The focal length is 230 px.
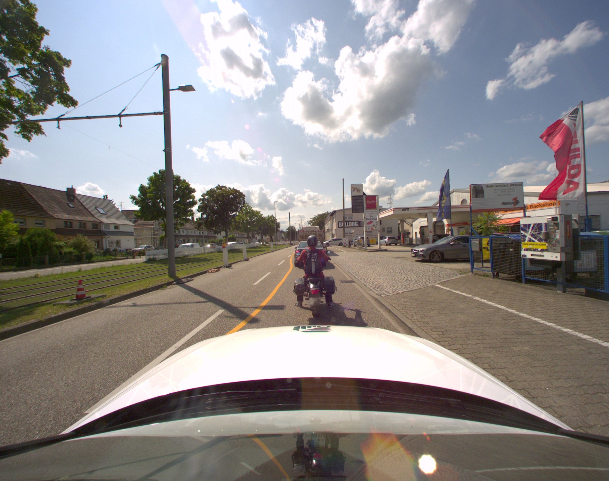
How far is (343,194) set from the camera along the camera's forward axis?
3677cm

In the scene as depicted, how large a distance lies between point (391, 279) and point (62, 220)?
43.1m

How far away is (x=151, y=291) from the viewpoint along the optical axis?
798cm

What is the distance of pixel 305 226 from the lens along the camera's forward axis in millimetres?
28389

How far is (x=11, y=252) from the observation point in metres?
22.4

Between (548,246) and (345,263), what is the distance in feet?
30.3

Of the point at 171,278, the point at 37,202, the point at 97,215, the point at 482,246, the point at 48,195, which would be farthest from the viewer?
the point at 97,215

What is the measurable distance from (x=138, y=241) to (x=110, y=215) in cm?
918

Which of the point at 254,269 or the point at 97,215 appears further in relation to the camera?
the point at 97,215

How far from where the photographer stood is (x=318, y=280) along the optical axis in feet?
15.4

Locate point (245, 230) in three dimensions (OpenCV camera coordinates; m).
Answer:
(-15.39, -2.10, 55.65)

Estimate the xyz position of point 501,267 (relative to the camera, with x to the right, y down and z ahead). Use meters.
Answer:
(5.97, 0.88, 7.05)

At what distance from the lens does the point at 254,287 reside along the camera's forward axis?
7539 millimetres

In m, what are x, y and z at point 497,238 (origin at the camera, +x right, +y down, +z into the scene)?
(5.91, -0.01, 7.12)

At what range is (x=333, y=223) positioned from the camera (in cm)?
5501

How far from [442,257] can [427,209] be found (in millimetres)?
18679

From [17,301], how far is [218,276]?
236 inches

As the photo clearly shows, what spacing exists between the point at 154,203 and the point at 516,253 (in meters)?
27.3

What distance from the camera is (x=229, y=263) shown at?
16.1m

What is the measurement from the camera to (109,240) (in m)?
38.0

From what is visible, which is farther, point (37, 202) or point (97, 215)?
point (97, 215)

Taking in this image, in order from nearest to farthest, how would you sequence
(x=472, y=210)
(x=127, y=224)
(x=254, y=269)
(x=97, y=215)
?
(x=472, y=210) → (x=254, y=269) → (x=97, y=215) → (x=127, y=224)

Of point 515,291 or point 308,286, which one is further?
point 515,291
